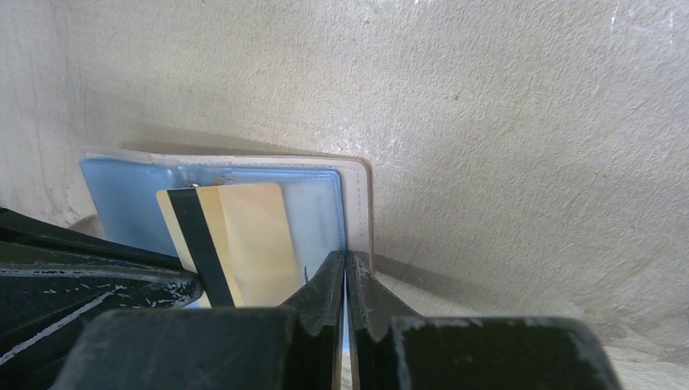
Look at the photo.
Measure the spot at [660, 249] to the card located at [243, 240], straight line. -> 0.151 meters
If I'm looking through this camera, how far away is the spot at [449, 35]? -> 0.105 meters
Which is closest to the camera between the card located at [243, 240] and the spot at [268, 44]? -> The spot at [268, 44]
Depth reading at the spot at [255, 303]? -> 0.173 meters
how far apart the spot at [622, 79] and the spot at [205, 26] -> 0.143 meters
how far between the spot at [268, 44] and the spot at [255, 303] -> 0.118 meters
From the camera, how far is the spot at [205, 26]? -> 0.140 meters
Given the spot at [534, 275] and the spot at [622, 79], return the one farther from the camera. -> The spot at [534, 275]
